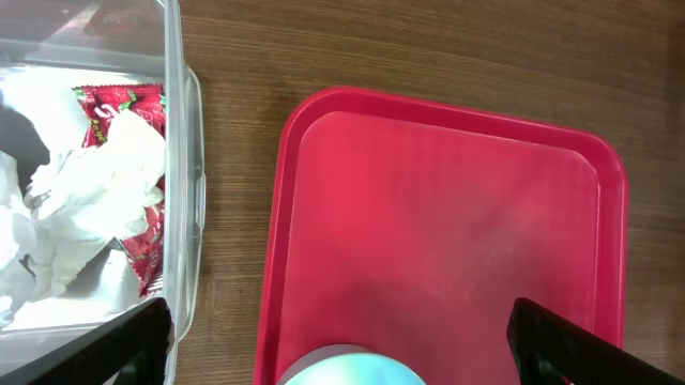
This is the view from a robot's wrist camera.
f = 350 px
jaw tip to the white tissue @ (91,194) distance ... 6.8 inches
vertical aim offset for the red wrapper @ (139,97), gripper frame ... up 1.3 inches
fingertip plane to the red wrapper @ (139,97) ... 5.5 inches
lateral correction for the red wrapper @ (139,97) ... left
